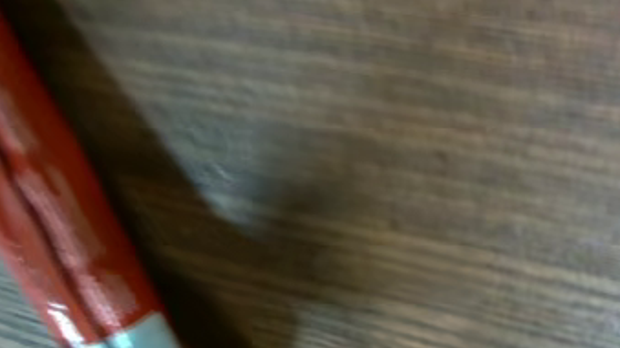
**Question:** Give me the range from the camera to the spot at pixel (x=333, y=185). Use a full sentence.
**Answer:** The depth of the spot at pixel (x=333, y=185) is 96 millimetres.

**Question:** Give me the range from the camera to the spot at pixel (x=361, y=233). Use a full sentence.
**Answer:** The depth of the spot at pixel (x=361, y=233) is 98 millimetres.

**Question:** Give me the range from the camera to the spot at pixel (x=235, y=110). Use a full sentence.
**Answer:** The depth of the spot at pixel (x=235, y=110) is 95 millimetres.

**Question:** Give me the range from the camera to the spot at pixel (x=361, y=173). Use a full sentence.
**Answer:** The depth of the spot at pixel (x=361, y=173) is 94 millimetres.

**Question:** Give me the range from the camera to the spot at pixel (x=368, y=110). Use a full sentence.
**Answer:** The depth of the spot at pixel (x=368, y=110) is 91 millimetres.

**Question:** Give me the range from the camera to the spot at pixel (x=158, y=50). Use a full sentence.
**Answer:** The depth of the spot at pixel (x=158, y=50) is 95 millimetres.

